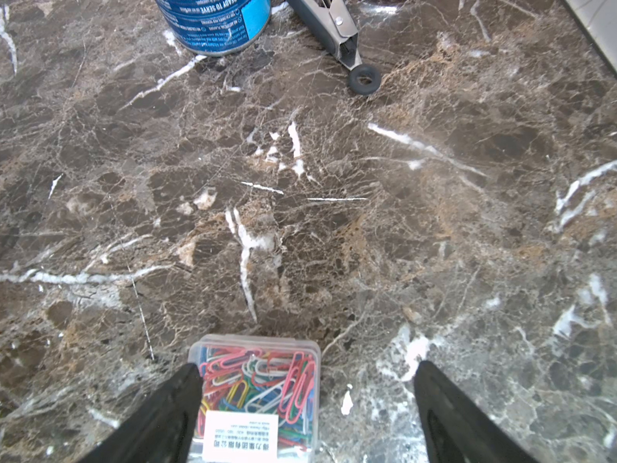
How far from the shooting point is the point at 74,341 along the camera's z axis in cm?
16.0

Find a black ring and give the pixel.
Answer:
[354,83]

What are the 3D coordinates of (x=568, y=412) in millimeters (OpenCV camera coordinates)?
(144, 93, 143)

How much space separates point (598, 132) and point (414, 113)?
0.125m

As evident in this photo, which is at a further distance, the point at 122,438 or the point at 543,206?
the point at 543,206

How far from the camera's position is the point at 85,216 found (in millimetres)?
177

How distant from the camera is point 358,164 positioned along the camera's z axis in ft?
0.587

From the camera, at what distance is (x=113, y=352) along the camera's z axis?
15.8 centimetres

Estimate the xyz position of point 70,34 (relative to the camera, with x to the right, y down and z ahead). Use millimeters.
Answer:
(-196, -152, 212)

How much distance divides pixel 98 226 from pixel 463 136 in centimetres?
25.7

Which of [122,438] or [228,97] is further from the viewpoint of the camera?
[228,97]

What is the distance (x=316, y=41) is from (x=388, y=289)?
0.597 feet

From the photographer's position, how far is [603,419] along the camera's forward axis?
142 millimetres

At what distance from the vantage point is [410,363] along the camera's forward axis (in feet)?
0.496

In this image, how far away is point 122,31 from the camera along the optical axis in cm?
21.1

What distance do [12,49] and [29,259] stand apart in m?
0.170

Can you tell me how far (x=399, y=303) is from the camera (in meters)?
0.159

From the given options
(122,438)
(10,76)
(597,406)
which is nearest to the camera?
(122,438)
